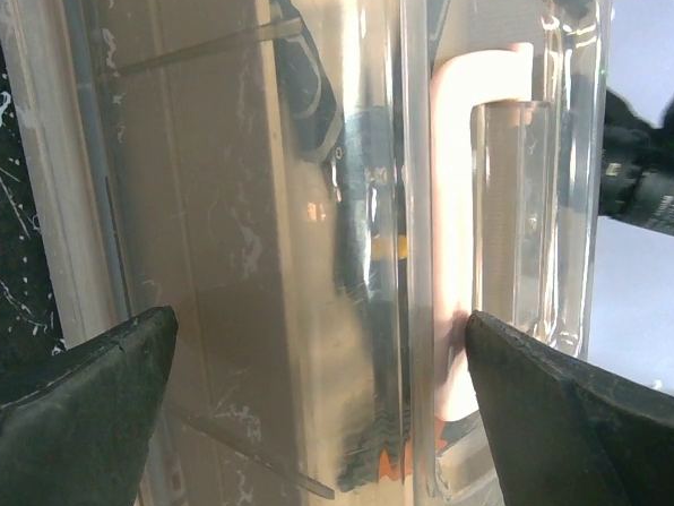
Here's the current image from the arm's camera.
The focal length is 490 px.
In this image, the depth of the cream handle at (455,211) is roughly 5 in.
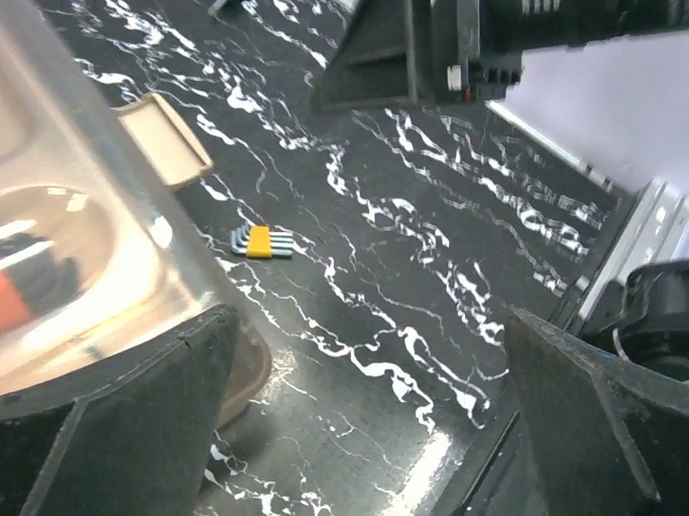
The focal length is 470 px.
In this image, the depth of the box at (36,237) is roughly 8 in.
